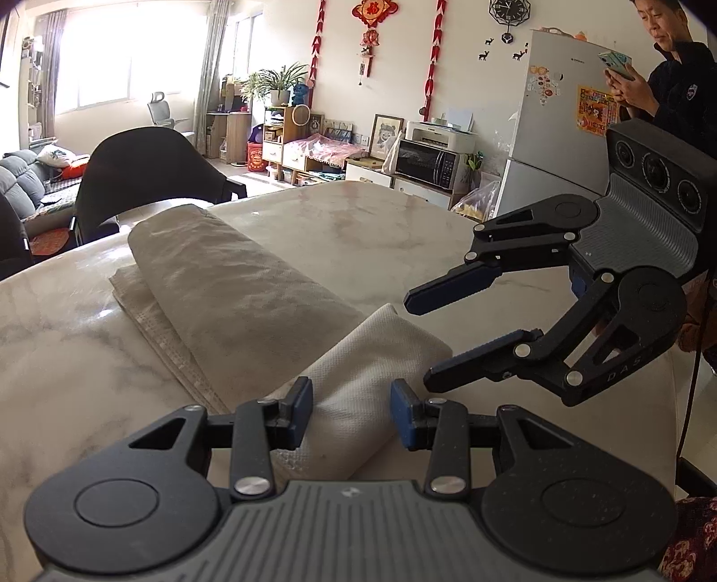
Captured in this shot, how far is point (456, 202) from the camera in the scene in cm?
207.1

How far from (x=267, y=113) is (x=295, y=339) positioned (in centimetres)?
369.6

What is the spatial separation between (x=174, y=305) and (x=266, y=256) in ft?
0.28

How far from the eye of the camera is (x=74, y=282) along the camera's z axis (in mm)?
246

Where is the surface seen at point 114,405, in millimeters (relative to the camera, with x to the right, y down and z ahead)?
(-139, 57, 155)

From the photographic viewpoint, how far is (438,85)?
79.55 inches

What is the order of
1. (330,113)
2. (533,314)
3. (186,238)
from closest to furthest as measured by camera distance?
(186,238), (533,314), (330,113)

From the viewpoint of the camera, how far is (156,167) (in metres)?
0.83

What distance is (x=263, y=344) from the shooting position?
18.4 cm

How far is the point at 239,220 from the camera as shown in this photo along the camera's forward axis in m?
0.39

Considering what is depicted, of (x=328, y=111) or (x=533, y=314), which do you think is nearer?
(x=533, y=314)

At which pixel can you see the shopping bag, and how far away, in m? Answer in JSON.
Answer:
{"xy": [233, 286], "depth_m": 0.213}

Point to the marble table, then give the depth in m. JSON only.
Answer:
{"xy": [358, 224], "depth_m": 0.419}

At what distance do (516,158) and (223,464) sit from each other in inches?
69.31

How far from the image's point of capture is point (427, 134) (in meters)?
1.98

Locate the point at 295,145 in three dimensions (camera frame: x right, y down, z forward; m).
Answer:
(-0.532, -1.583, 2.930)

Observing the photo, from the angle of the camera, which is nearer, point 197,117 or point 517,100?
point 517,100

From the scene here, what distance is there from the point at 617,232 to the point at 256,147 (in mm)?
3947

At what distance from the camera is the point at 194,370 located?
18.9cm
